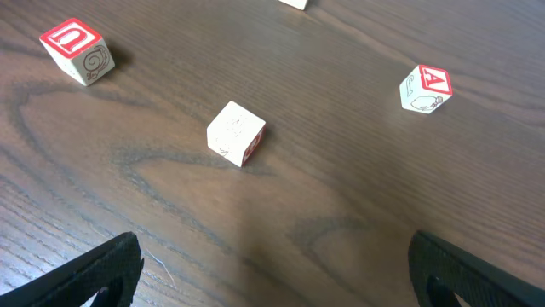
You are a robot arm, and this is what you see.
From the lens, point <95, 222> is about 7 inches away.
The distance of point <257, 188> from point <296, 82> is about 4 inches.
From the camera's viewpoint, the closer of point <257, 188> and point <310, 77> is point <257, 188>.
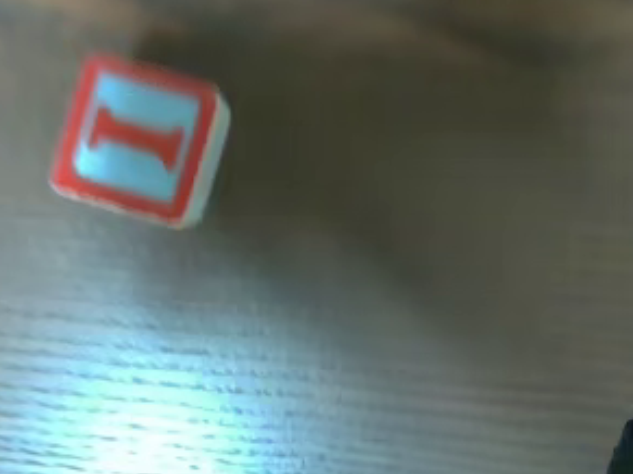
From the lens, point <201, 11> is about 7 inches away.
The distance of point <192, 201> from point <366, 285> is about 2 inches.
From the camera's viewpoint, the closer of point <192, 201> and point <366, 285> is point <192, 201>.
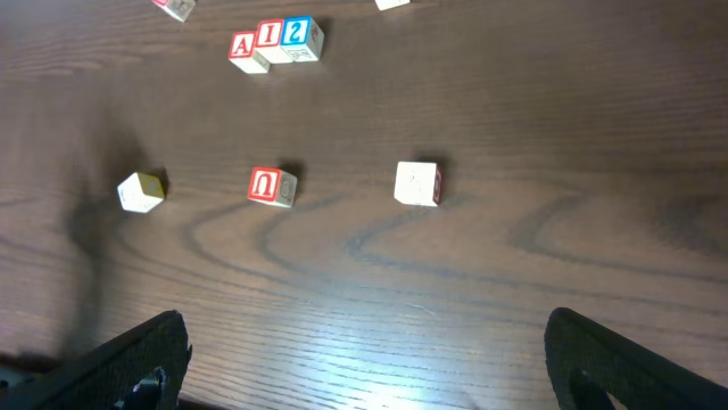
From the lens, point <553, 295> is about 10 inches away.
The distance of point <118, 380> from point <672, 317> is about 12 inches.
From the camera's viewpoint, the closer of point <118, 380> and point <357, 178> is point <118, 380>.
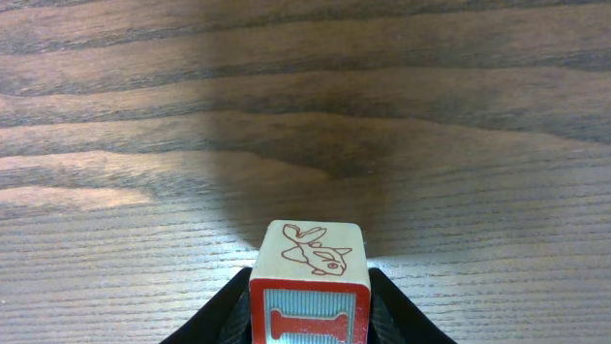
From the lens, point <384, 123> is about 4 inches away.
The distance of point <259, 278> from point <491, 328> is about 4 inches.
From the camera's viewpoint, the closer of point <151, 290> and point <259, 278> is point <259, 278>.
